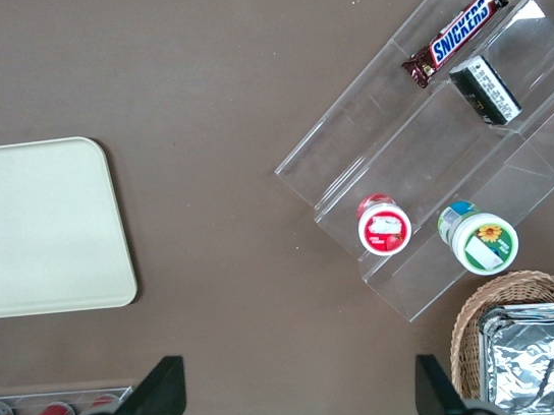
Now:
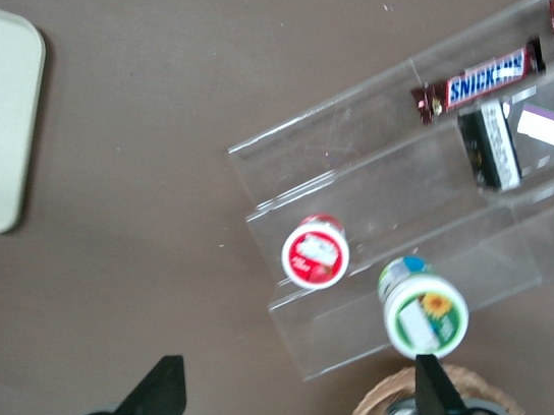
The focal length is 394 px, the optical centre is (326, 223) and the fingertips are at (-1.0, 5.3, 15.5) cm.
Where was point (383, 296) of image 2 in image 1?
[447, 240]
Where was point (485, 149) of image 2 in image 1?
[482, 96]
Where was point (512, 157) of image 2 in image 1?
[506, 94]
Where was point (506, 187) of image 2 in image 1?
[510, 119]
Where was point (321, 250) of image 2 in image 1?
[388, 224]
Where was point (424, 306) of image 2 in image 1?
[481, 237]
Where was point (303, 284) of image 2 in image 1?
[384, 253]
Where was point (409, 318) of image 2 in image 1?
[474, 249]
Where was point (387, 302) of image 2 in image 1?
[453, 244]
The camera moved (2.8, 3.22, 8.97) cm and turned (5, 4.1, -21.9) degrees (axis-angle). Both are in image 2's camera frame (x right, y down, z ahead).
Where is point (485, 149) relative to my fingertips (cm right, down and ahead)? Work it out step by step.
Same point in image 1: (482, 96)
Lens distortion: small
With the camera's turn undone = (482, 96) rotated by (-5, -4.1, 21.9) degrees = (476, 194)
Shift in y = 194 − 149 = 45 px
Pixels from centre = 194 − 223 = -29 px
Depth = (focal length × move down − pixels from centre × move ahead) ÷ shift = (394 × 3.22 − (-29) × 8.97) ÷ 45 = (1268.68 − (-260.13)) ÷ 45 = 1528.81 ÷ 45 = 34.0 cm
Right of the camera = (x − centre x) × depth ÷ focal length = (485 − 326) × 34.0 ÷ 394 = 13.7 cm
Down from the camera = (y − centre y) × depth ÷ focal length = (149 − 223) × 34.0 ÷ 394 = -6.4 cm
Offset = (right, down, depth) − fingertips = (13.7, -6.4, 34.0) − (-1.0, 5.3, 15.5) = (14.7, -11.7, 18.5) cm
If I closed now, would that point be between the fingertips? no
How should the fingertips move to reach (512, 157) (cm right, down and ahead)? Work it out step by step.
Same point in image 1: (506, 94)
Lens distortion: small
With the camera's turn undone = (506, 94) rotated by (-5, -4.1, 21.9) degrees = (498, 201)
Shift in y = 201 − 157 = 44 px
Pixels from centre = 201 − 223 = -22 px
Depth = (focal length × move down − pixels from centre × move ahead) ÷ shift = (394 × 3.22 − (-22) × 8.97) ÷ 44 = (1268.68 − (-197.34)) ÷ 44 = 1466.02 ÷ 44 = 33.3 cm
Right of the camera ≈ 15.9 cm
Down from the camera ≈ -5.7 cm
Offset = (right, down, depth) − fingertips = (15.9, -5.7, 33.3) − (-1.0, 5.3, 15.5) = (16.9, -11.0, 17.8) cm
If I closed now, would that point be between the fingertips? no
